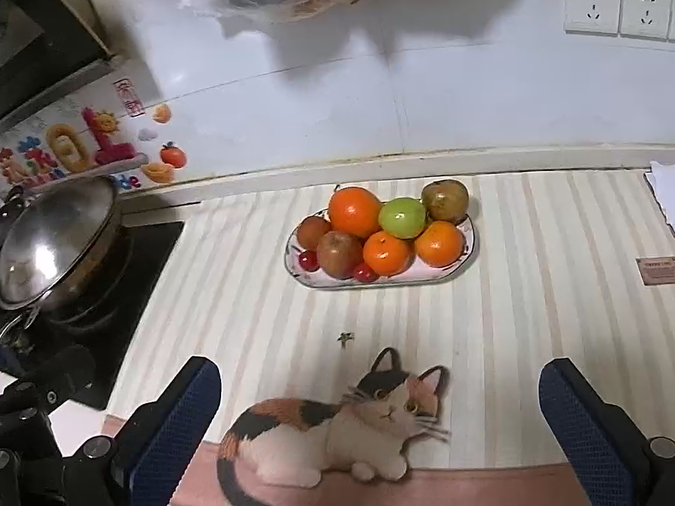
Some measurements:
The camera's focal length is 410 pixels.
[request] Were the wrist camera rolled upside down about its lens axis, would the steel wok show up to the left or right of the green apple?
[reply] Right.
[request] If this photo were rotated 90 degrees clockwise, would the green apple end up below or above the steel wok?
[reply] Below.
